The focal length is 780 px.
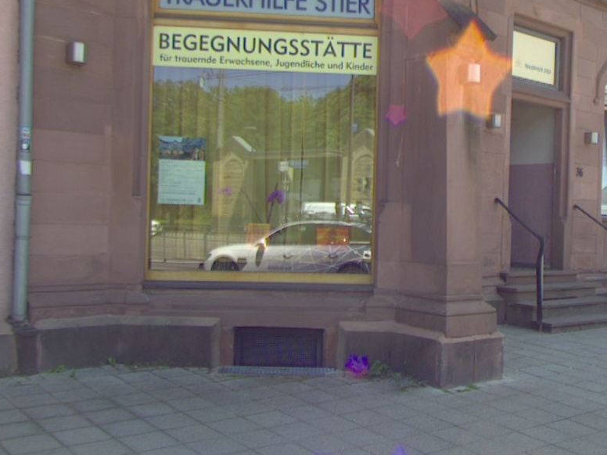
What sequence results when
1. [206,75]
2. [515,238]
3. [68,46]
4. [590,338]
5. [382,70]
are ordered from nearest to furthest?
[68,46], [382,70], [206,75], [590,338], [515,238]

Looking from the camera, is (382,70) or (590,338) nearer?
(382,70)

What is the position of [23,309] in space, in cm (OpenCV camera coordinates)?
(-222, 63, 641)

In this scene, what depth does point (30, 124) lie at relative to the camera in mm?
6450

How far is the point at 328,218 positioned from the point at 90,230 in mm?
2227

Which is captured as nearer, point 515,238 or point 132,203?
point 132,203

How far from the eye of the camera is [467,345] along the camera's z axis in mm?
6455

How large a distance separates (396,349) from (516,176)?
5716mm

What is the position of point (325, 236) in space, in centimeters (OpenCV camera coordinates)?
(22, 9, 742)

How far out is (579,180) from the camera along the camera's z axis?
11.0 metres

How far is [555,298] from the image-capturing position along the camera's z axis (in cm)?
993

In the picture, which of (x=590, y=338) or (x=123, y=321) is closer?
(x=123, y=321)

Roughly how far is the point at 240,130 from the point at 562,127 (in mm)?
5412

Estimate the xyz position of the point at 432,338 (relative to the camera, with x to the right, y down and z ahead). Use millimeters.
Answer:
(1084, 897, 6424)

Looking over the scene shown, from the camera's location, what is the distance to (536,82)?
1053cm

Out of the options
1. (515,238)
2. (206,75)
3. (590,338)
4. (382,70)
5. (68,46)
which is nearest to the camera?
(68,46)

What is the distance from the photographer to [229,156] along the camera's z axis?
7.70m

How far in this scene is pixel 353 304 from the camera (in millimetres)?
6971

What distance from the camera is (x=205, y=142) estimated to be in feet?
24.0

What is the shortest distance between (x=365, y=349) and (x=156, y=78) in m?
3.21

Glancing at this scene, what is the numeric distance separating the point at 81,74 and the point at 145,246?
153cm

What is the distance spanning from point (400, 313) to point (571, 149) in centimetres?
531

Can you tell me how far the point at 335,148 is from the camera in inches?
297
